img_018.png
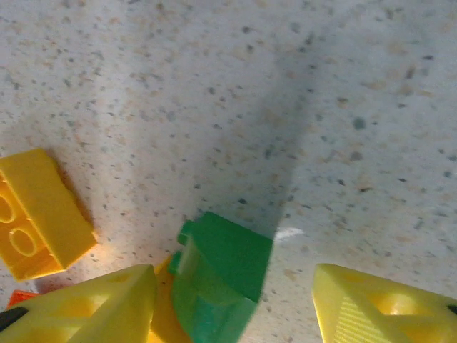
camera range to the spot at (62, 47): 10 centimetres
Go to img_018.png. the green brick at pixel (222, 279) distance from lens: 8 centimetres
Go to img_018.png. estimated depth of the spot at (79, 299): 7 centimetres
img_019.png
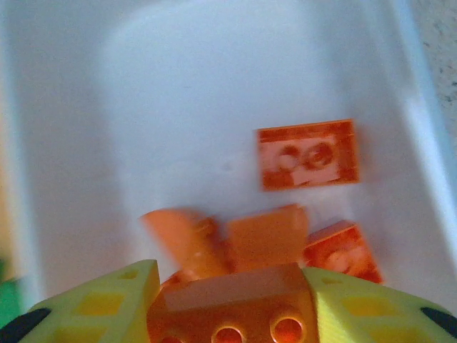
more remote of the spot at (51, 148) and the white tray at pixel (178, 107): the white tray at pixel (178, 107)
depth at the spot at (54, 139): 13 centimetres
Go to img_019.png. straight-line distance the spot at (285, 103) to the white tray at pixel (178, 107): 6 centimetres
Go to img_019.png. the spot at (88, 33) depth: 16 centimetres
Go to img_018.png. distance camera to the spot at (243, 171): 10 centimetres
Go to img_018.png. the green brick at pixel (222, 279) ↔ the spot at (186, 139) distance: 5 centimetres
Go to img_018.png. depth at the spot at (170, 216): 11 centimetres
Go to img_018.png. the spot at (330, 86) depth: 8 centimetres
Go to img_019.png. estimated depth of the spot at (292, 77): 16 centimetres
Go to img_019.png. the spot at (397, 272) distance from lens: 15 centimetres
